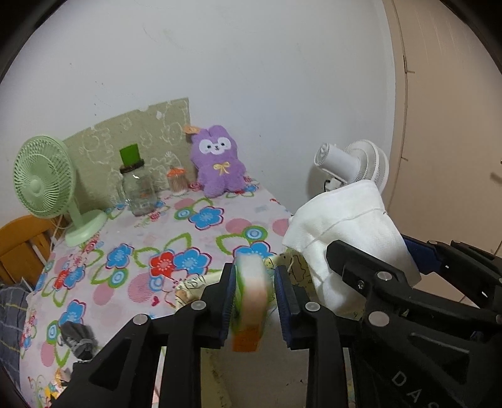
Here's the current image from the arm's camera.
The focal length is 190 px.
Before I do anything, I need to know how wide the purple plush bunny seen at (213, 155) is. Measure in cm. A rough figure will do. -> 12 cm.
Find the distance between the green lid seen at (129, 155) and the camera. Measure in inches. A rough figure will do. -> 15 in.
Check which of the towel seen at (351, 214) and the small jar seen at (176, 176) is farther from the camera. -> The small jar.
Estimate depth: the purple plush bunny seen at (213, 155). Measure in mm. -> 491 mm.
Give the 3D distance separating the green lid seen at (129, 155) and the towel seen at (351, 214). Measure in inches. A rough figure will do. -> 19 in.
